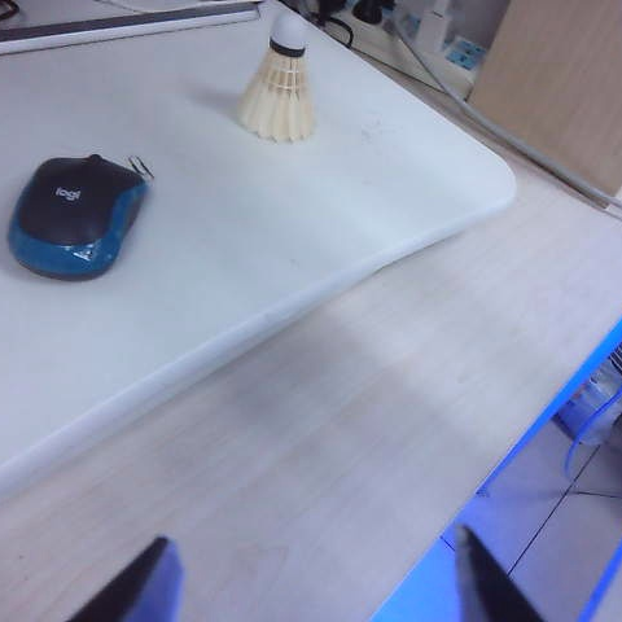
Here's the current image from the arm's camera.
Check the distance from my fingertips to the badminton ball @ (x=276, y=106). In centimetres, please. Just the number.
40.2
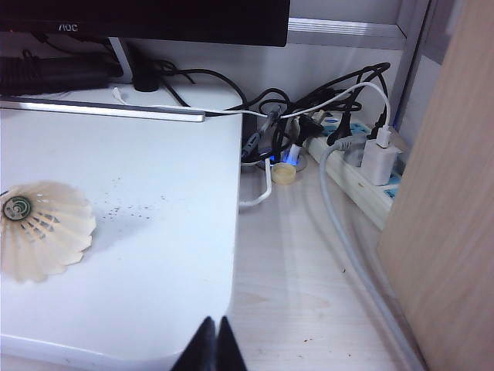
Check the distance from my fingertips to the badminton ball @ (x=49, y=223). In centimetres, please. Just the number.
18.8
